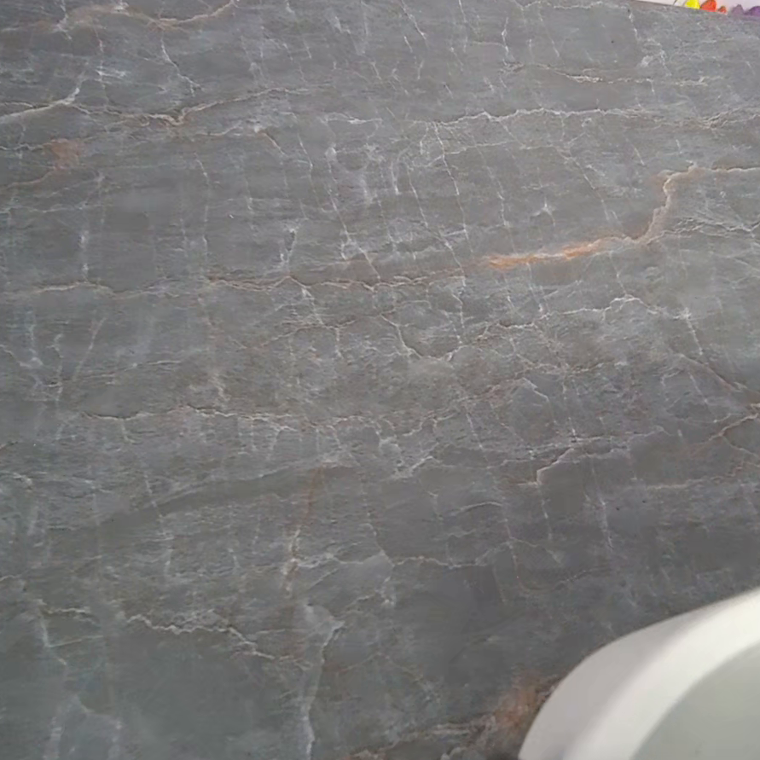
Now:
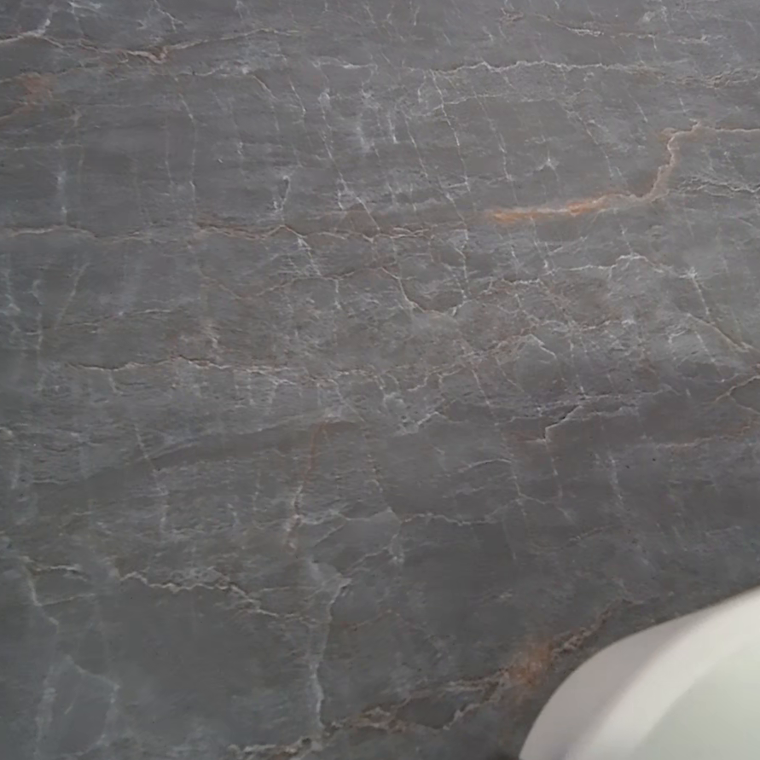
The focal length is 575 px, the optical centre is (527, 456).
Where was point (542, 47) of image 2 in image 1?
[541, 95]
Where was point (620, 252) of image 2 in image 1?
[615, 295]
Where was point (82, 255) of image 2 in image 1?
[100, 310]
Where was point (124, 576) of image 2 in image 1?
[129, 618]
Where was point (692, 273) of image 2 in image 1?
[686, 314]
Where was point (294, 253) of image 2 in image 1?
[298, 303]
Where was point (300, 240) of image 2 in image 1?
[304, 290]
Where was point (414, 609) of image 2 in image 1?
[404, 652]
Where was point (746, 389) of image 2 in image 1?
[739, 429]
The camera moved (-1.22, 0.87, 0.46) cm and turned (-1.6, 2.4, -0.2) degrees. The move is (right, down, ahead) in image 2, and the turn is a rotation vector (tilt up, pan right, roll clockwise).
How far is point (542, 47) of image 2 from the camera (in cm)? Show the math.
Same point in image 1: (541, 95)
Lens distortion: small, but non-square pixels can throw off triangulation
Depth by eye ≈ 28.5 cm
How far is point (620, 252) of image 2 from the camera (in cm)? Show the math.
Same point in image 1: (615, 295)
Lens distortion: small, but non-square pixels can throw off triangulation
Depth by eye ≈ 24.4 cm
